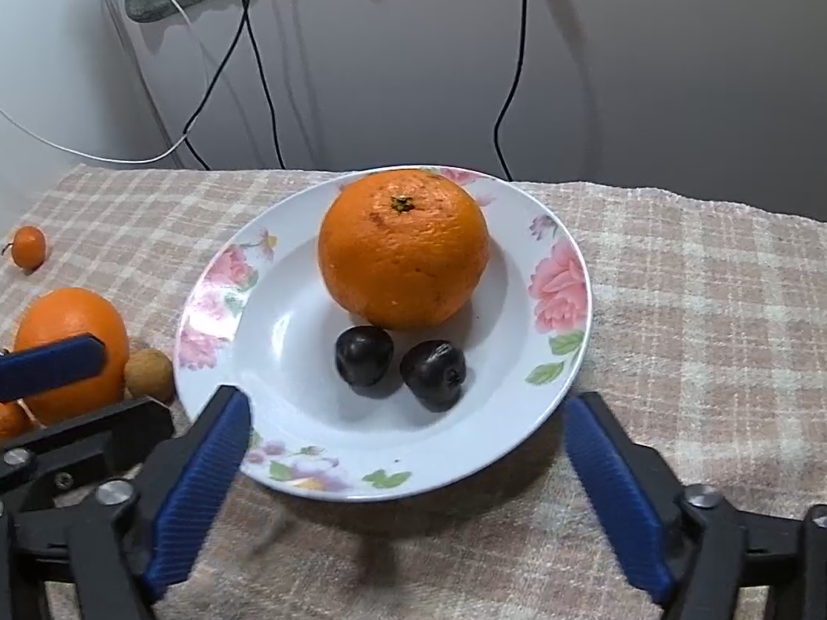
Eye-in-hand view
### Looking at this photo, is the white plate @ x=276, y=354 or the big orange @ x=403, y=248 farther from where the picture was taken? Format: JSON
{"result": "white plate"}

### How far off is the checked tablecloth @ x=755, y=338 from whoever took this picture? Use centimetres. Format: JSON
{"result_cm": 18.0}

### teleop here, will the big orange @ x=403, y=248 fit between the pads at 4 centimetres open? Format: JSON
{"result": false}

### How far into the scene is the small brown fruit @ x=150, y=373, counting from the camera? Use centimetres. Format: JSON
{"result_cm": 20.4}

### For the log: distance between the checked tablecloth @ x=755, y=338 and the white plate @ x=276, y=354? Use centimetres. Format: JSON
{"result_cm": 22.5}

